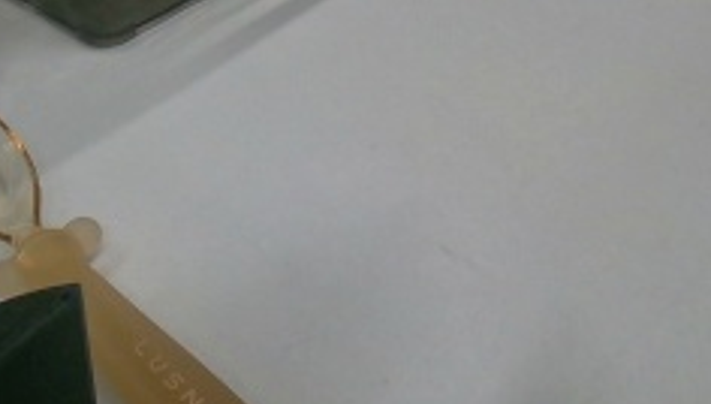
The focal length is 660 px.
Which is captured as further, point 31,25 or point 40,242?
point 31,25

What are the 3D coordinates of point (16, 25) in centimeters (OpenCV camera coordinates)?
(-11.2, -5.8, 22.0)

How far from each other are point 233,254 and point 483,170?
0.079 meters

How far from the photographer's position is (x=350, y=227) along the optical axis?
17.5 cm

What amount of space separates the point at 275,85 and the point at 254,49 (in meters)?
0.020

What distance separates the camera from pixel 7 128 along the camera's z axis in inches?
6.94

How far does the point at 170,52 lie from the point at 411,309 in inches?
4.77

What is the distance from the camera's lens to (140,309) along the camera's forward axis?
0.150 m

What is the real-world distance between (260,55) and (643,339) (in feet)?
0.480

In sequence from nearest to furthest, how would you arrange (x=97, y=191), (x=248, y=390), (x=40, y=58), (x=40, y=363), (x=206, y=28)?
(x=40, y=363) < (x=248, y=390) < (x=97, y=191) < (x=40, y=58) < (x=206, y=28)

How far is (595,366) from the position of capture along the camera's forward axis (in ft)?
0.502

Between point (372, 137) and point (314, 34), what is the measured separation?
55mm

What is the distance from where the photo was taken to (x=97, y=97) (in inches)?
7.86

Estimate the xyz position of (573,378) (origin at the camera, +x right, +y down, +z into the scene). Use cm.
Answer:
(5.1, 4.1, 15.0)

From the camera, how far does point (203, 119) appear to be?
198 millimetres

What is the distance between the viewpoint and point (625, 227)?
7.32 inches

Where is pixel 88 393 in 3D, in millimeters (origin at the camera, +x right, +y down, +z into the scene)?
(-34, 24, 80)

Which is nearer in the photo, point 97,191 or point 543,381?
point 543,381

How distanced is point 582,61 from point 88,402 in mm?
211

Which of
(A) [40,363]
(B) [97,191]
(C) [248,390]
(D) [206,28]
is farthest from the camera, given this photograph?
(D) [206,28]

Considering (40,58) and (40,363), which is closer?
(40,363)

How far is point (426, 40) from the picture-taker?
23.9 centimetres

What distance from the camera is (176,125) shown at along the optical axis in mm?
195
